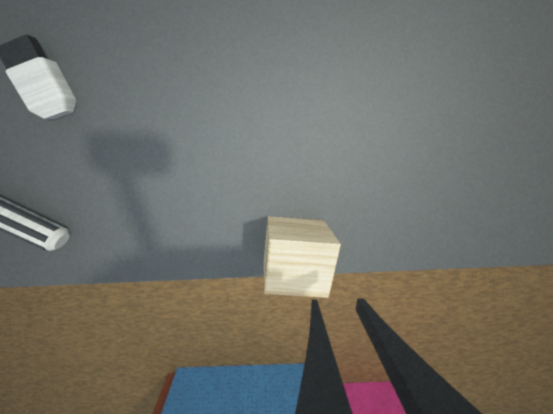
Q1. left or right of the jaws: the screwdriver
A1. Pretty sure it's left.

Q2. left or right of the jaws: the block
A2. Pretty sure it's left.

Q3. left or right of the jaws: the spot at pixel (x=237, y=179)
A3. Pretty sure it's left.

